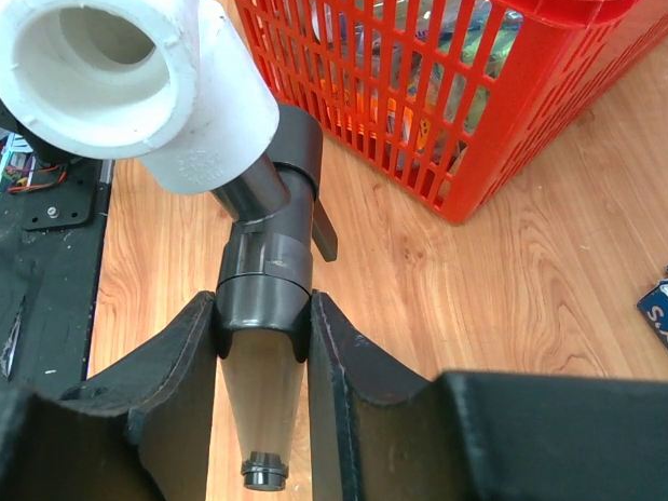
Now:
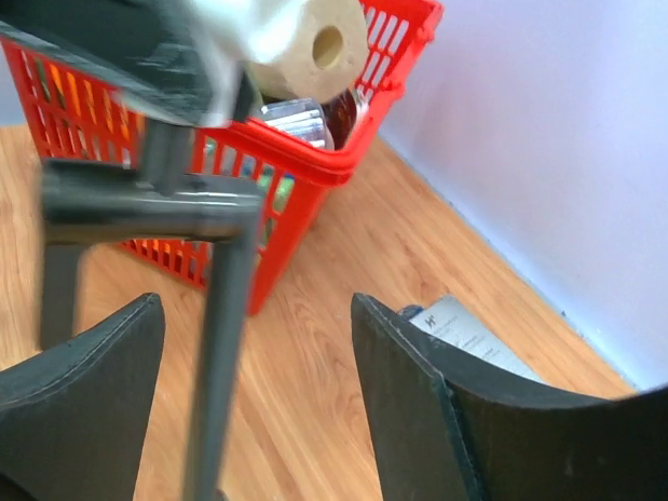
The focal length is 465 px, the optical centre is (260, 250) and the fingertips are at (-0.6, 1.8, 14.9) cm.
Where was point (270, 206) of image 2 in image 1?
[480, 71]
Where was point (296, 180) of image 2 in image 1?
[522, 22]
